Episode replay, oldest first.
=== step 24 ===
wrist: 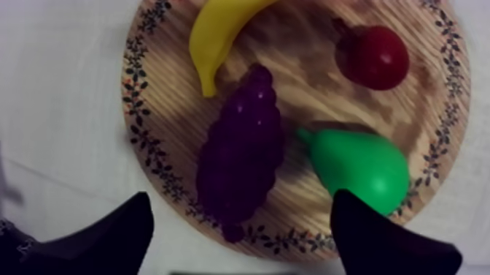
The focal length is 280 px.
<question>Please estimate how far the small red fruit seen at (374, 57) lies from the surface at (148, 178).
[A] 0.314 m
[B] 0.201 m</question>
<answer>[B]</answer>
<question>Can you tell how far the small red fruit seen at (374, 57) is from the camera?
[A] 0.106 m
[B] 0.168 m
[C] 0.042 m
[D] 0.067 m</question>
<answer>[B]</answer>
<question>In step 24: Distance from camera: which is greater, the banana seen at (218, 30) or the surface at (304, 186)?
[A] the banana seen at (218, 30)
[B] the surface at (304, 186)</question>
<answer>[B]</answer>
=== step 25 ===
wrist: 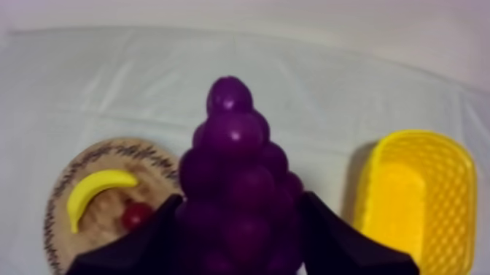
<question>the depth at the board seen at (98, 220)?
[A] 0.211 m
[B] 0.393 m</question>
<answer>[B]</answer>
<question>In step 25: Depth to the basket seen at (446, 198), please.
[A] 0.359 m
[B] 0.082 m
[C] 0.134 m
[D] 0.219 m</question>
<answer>[A]</answer>
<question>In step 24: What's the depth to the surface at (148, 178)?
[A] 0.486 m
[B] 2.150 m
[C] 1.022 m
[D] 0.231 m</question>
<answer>[D]</answer>
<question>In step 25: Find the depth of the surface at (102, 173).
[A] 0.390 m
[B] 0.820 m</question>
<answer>[A]</answer>
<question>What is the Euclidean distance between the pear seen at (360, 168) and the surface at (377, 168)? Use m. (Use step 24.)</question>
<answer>0.011 m</answer>
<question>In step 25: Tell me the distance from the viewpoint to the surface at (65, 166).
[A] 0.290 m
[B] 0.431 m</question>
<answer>[B]</answer>
